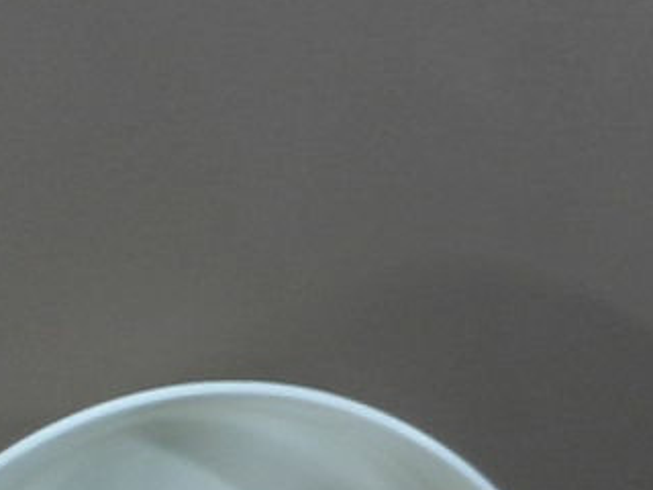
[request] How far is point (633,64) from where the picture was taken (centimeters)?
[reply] 19.7 cm
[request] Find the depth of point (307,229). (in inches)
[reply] 7.3 in
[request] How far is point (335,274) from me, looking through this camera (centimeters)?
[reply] 18.6 cm
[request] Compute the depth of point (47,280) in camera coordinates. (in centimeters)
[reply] 17.6 cm
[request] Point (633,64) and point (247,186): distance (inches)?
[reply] 3.3 in
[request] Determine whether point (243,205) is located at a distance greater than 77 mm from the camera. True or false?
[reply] True
